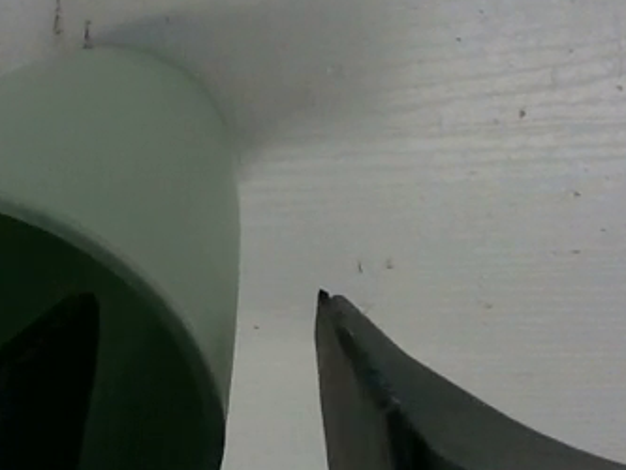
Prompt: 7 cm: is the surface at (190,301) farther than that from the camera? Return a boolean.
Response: true

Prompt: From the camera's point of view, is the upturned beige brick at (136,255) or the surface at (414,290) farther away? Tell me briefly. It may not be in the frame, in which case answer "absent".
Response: absent

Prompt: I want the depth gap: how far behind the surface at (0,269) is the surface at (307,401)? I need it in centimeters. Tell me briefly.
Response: By about 8 cm.

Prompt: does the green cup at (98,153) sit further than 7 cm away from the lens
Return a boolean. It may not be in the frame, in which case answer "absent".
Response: true

